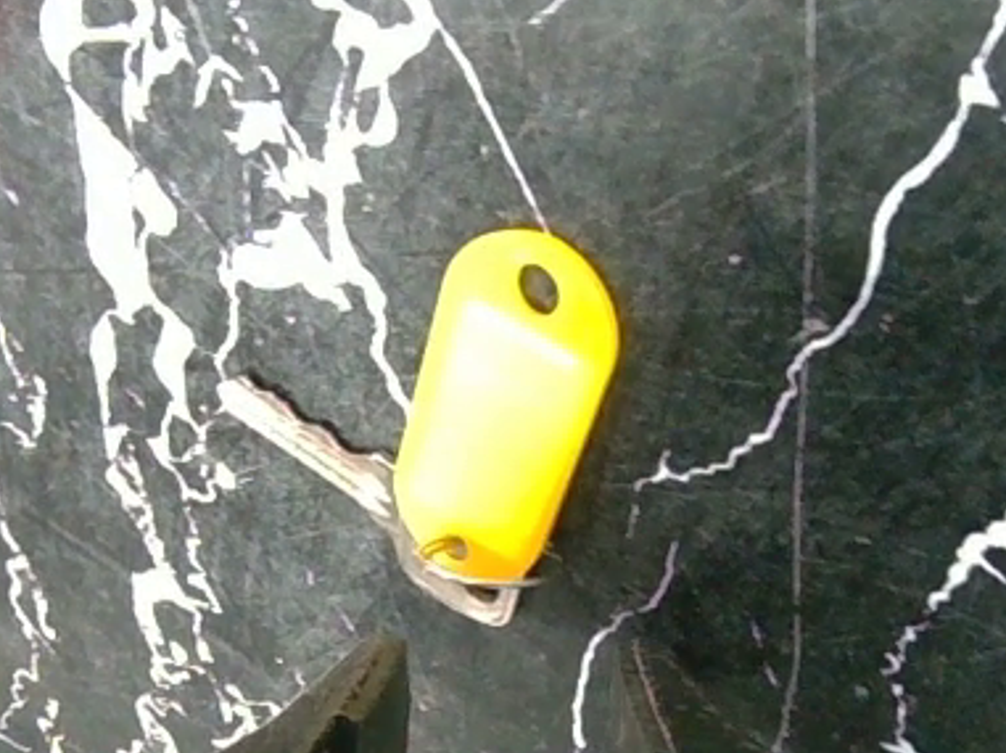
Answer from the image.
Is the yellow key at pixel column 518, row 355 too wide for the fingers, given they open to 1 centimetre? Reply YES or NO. YES.
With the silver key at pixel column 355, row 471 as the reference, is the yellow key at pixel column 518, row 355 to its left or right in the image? Right.
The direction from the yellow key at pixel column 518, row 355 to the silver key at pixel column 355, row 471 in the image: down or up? Down.
